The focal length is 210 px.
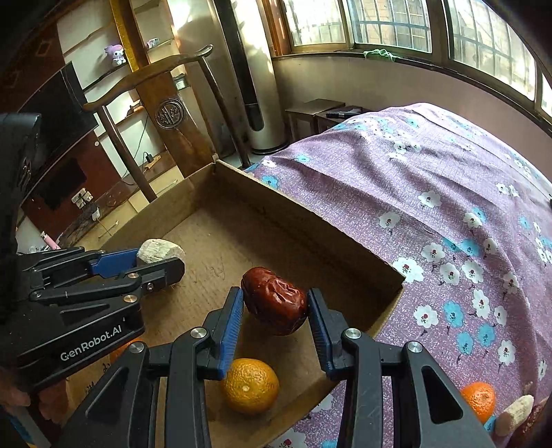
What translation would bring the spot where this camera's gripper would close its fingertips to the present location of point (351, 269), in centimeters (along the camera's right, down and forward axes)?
(5.1, -1.5, 0.5)

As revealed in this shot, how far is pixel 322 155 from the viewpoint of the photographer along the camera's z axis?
25.1 centimetres

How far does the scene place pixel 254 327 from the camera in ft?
0.436

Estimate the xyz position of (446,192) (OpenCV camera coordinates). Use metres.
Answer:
(0.191, -0.050, 0.171)

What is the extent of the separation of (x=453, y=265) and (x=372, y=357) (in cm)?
13.8

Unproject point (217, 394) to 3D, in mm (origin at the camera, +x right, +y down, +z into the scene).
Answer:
(-35, 101, 106)

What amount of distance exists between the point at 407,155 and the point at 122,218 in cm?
170.5

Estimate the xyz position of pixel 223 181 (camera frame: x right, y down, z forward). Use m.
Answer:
(-0.051, -0.059, 0.212)

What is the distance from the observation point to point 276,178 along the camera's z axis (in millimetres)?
235

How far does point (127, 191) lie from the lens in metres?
1.328

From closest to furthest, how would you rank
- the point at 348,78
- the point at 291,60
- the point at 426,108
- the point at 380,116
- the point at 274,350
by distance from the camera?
the point at 274,350
the point at 380,116
the point at 426,108
the point at 348,78
the point at 291,60

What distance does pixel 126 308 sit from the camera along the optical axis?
72 mm

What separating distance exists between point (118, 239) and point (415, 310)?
10.61 inches

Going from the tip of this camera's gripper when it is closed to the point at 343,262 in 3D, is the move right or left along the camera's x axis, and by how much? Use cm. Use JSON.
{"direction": "right", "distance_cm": 4.6}

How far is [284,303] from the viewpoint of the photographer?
10.4 centimetres

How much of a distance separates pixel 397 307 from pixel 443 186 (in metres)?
0.163

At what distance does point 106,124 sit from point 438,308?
760 millimetres

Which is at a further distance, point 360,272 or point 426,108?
point 426,108

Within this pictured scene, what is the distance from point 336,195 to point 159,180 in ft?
4.972

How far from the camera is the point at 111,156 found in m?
1.354

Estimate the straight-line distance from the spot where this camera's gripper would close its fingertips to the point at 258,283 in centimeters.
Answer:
2.0

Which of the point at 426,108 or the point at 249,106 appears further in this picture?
the point at 249,106

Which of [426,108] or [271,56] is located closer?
[426,108]

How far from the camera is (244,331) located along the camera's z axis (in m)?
0.132

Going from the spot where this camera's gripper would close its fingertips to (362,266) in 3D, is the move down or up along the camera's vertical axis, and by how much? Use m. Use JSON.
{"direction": "up", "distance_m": 0.018}

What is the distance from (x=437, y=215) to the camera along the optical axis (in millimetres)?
167

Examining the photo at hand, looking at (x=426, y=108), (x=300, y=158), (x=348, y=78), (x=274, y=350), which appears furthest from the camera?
(x=348, y=78)
